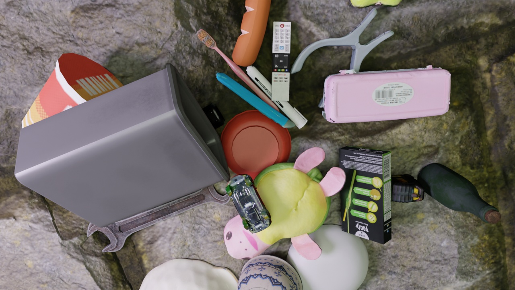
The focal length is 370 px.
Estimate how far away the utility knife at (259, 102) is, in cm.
59.8
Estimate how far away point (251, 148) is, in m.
0.598
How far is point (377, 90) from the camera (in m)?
0.556
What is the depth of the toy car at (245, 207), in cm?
55.4
